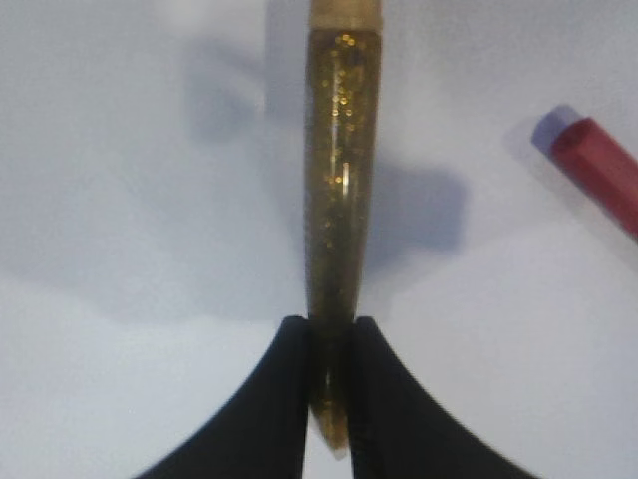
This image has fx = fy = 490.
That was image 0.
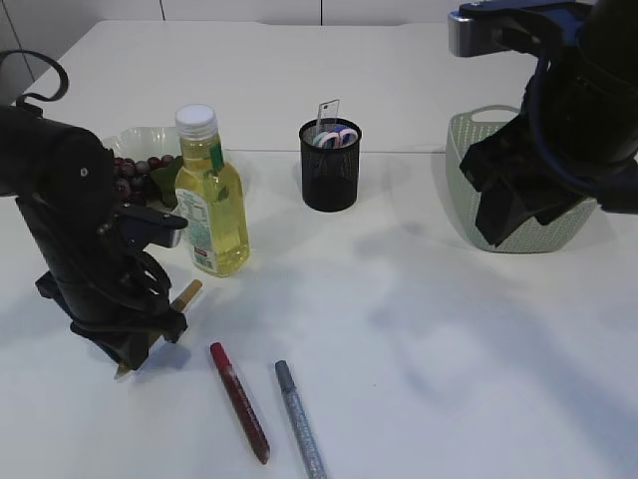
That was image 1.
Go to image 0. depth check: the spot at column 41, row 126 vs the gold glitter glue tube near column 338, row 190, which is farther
spot at column 41, row 126

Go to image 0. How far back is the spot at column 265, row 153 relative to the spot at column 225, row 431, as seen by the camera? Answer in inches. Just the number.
2.0

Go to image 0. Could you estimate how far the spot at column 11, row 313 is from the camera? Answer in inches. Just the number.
5.5

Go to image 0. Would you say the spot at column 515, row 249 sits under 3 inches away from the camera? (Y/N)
N

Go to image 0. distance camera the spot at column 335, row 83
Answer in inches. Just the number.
3.1

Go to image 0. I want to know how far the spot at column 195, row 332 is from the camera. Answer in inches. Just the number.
5.6

